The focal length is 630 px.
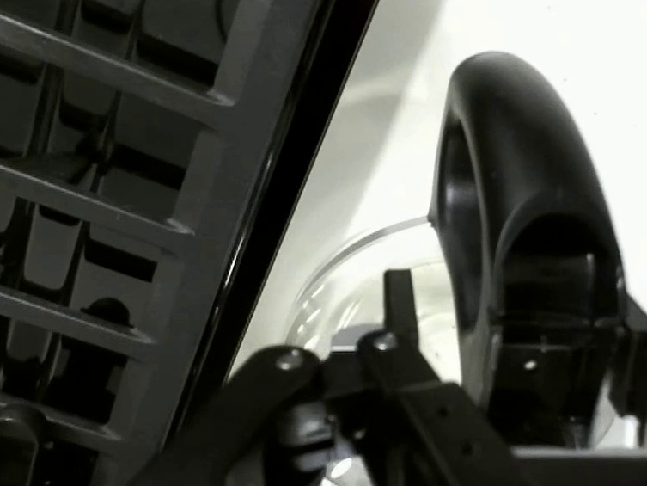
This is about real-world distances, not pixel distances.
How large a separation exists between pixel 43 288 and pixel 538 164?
25.0cm

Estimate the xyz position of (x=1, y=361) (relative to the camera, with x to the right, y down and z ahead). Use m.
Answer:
(-0.158, 0.059, 0.330)

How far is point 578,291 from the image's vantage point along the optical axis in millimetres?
134

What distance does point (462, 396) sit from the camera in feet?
0.323

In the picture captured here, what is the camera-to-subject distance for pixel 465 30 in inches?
9.50

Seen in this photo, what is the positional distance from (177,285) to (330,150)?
0.082 m

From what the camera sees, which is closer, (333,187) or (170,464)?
(170,464)

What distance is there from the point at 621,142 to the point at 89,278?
241mm

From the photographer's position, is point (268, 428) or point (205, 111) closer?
point (268, 428)

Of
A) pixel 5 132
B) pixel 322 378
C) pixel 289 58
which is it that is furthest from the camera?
pixel 5 132

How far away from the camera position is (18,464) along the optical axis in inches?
10.95

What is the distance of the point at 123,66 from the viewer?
22.0 centimetres

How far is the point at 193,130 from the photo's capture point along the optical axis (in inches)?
10.41

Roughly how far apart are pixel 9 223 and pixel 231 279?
0.115 meters

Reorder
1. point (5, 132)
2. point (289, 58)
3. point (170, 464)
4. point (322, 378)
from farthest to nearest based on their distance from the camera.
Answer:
point (5, 132) → point (289, 58) → point (322, 378) → point (170, 464)

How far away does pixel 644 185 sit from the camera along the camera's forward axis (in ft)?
0.830

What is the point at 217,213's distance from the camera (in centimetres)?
24.3

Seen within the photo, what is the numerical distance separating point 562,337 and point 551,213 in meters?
0.027

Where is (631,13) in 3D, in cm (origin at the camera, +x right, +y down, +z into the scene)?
(11.8, -8.8, 23.0)

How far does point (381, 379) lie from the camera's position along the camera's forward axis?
0.365ft

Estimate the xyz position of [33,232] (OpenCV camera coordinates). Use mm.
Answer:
(-132, -5, 303)

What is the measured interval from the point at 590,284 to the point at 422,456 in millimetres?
67

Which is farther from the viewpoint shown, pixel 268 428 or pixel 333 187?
pixel 333 187
